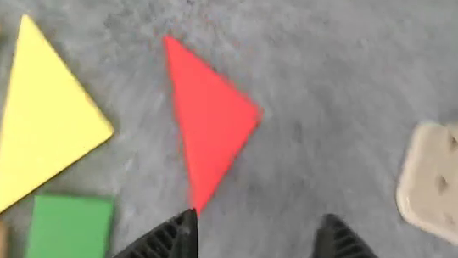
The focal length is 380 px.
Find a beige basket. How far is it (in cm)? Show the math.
Position in the image: (449, 186)
Endpoints: (443, 124), (443, 238)
Span in the image = 238 - 124 = 114 px
Actual span ≈ 7.3 cm
Distance = focal length * actual span / span in the image = 380 * 7.3 / 114 = 24.3 cm
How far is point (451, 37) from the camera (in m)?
0.283
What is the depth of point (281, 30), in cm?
23.8
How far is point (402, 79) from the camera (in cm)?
26.7
